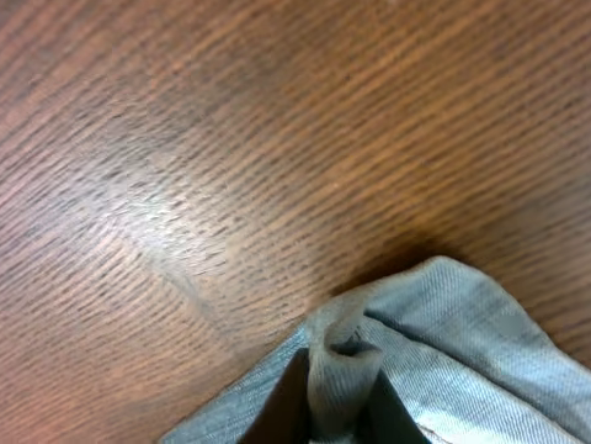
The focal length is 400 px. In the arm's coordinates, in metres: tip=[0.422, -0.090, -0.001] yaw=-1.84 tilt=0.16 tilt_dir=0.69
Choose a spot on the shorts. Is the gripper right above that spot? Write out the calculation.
Shorts: pixel (443, 333)
Spot straight below the gripper: (344, 342)
Offset right in the image ≈ 0.025 m
Offset up in the image ≈ 0.009 m
Image right, in the arm's axes = (cos(yaw), sin(yaw)) = (cos(-1.84), sin(-1.84)) = (-0.266, -0.964)
Image up, in the arm's axes = (-sin(yaw), cos(yaw)) = (0.964, -0.266)
Move = offset right * image right + offset up * image up = 0.025 * (-0.266, -0.964) + 0.009 * (0.964, -0.266) = (0.002, -0.026) m
Goal = tip + move = (0.422, -0.090) + (0.002, -0.026) = (0.424, -0.116) m
Distance to move = sqrt(0.002^2 + (-0.026)^2) = 0.026 m
Lined up (within 0.02 m)? 0.026 >= 0.02, so no
